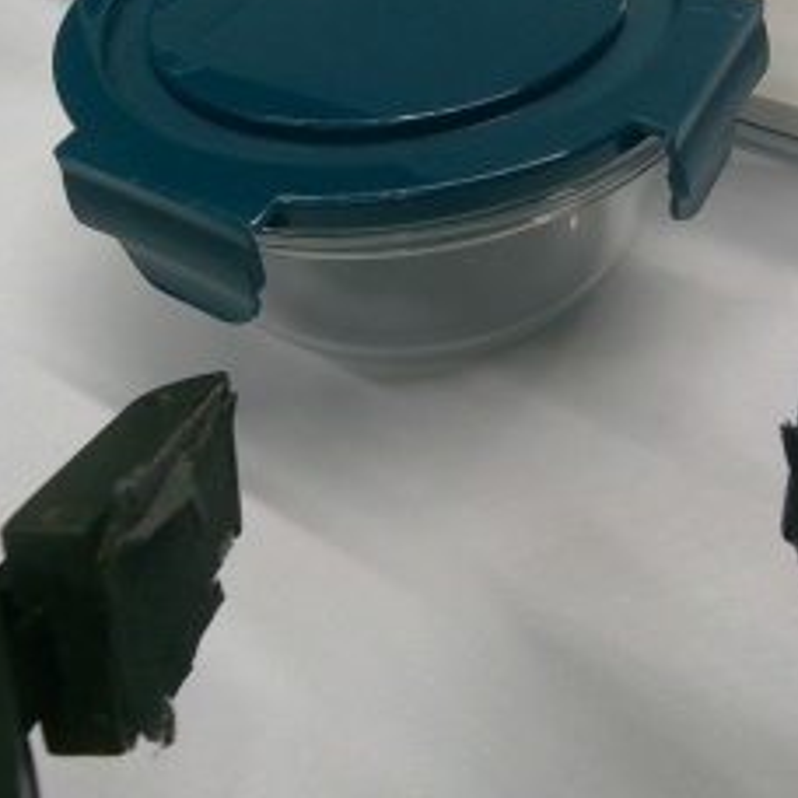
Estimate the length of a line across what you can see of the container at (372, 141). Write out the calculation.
Actual span ≈ 12.8 cm
Edge pixels: (61, 159), (726, 159)
Apparent span = 726 − 61 = 665 px
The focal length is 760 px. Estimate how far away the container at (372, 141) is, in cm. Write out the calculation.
Depth = focal length × actual span ÷ apparent span = 760 × 12.8 ÷ 665 = 14.6 cm
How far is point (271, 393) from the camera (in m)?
0.19
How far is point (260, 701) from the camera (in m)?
0.15
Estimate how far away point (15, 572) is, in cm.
6.4
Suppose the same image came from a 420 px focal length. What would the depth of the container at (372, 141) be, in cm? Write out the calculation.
Depth = focal length × actual span ÷ apparent span = 420 × 12.8 ÷ 665 = 8.1 cm
